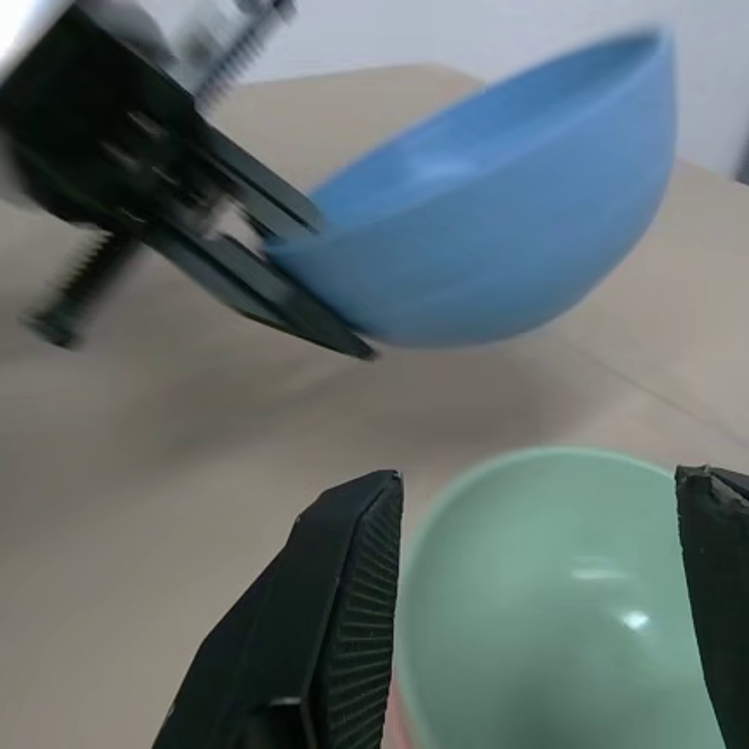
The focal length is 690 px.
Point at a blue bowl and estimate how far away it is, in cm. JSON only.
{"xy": [475, 191], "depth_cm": 17.6}
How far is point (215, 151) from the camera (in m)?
0.21
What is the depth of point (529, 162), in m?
0.18
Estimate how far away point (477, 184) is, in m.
0.18
